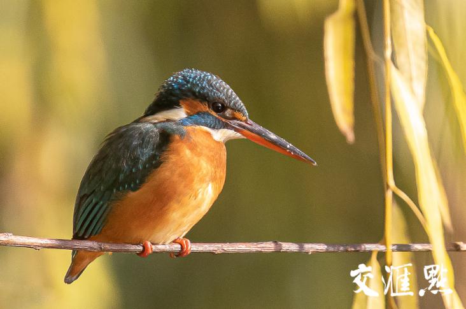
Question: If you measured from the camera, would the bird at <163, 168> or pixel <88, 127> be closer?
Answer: Comparing the bird at <163, 168> and pixel <88, 127>, the smaller distance from the camera belongs to the bird at <163, 168>.

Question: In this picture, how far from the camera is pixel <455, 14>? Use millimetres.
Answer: The depth of pixel <455, 14> is 443mm.

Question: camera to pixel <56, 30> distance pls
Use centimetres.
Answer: Pixel <56, 30> lies at roughly 48.1cm from the camera.

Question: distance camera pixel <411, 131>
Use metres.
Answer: From the viewpoint of this photo, pixel <411, 131> is 0.354m away.

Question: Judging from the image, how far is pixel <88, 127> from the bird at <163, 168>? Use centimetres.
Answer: The distance separating pixel <88, 127> and the bird at <163, 168> is roughly 10.2cm.

